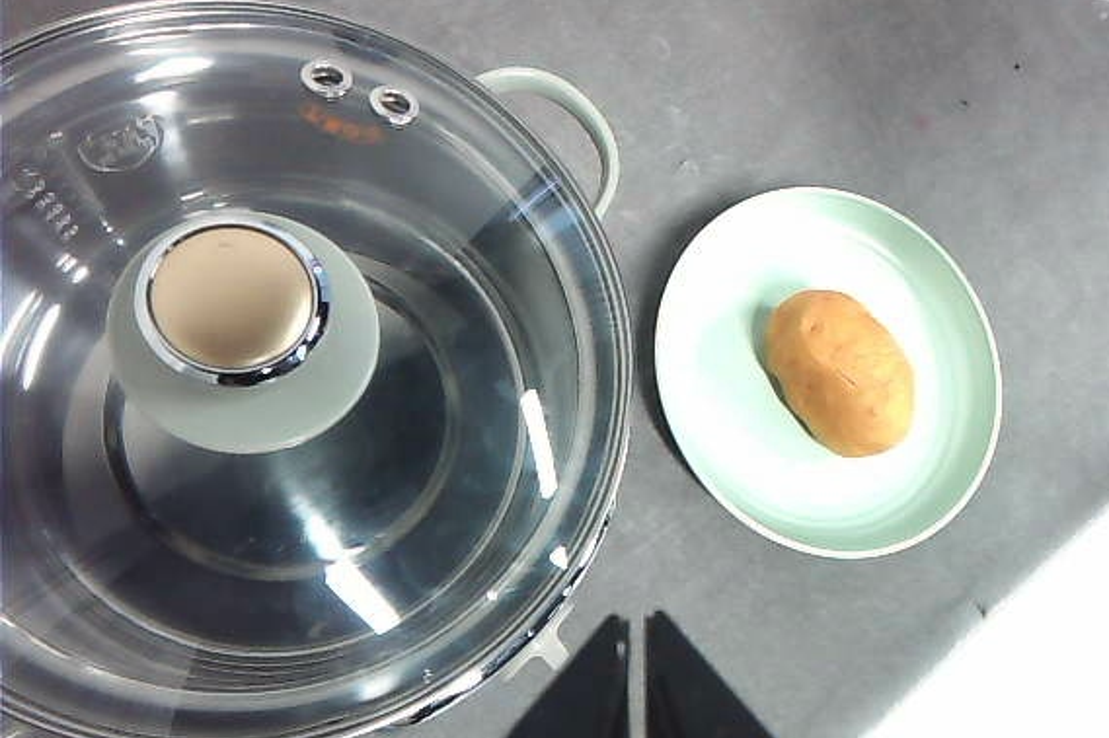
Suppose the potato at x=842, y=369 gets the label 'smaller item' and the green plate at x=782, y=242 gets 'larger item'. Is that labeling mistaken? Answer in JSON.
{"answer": "no"}
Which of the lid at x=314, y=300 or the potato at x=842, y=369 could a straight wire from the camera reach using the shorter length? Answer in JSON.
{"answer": "the lid"}
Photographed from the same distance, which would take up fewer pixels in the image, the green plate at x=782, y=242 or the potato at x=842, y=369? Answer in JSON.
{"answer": "the potato"}
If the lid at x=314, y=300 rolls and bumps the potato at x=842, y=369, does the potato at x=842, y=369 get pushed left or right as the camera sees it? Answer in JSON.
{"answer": "right"}
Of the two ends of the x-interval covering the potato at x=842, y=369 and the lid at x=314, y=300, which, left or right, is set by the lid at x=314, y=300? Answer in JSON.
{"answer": "left"}
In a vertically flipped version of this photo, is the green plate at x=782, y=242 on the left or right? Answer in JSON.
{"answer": "right"}
